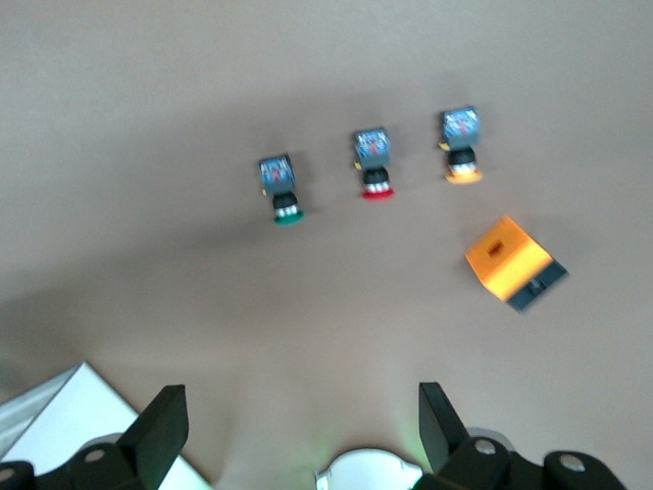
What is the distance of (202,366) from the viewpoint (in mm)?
607

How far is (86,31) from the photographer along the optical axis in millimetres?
409

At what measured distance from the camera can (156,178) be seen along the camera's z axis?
18.85 inches

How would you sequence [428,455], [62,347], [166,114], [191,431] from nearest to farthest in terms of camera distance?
[428,455] < [166,114] < [62,347] < [191,431]

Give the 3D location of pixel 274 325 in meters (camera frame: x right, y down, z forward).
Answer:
(-0.078, 0.113, 0.570)

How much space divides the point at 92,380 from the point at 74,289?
15.3 centimetres

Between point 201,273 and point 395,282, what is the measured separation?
0.262m

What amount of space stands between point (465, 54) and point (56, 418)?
677 millimetres

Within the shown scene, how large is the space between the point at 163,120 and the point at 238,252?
0.181 m

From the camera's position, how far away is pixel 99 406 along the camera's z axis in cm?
59.2

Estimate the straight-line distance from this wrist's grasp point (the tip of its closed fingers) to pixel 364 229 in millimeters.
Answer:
350

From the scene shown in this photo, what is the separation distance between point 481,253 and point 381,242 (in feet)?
0.403

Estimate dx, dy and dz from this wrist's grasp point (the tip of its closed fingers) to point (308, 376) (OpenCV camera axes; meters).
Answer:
(-0.021, 0.141, 0.447)

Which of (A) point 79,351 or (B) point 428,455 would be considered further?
(A) point 79,351

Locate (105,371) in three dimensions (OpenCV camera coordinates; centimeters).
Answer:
(-35.1, 19.6, 61.6)

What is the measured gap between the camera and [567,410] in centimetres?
62.5

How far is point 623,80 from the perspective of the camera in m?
0.413

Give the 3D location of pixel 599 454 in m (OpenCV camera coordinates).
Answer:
(0.461, 0.355, 0.667)

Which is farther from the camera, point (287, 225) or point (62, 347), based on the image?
point (62, 347)

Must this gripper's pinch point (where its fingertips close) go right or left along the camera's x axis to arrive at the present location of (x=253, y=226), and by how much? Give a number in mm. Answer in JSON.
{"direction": "left", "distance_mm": 85}

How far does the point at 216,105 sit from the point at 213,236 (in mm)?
163

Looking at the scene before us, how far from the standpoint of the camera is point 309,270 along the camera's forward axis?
528 millimetres

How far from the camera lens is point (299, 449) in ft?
2.252

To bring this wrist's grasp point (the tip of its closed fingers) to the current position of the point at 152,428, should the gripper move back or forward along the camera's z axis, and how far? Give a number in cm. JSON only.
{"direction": "back", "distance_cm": 4.5}

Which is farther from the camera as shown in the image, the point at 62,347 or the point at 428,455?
the point at 62,347

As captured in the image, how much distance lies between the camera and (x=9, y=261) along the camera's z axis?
536 millimetres

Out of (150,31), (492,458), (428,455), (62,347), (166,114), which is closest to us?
(492,458)
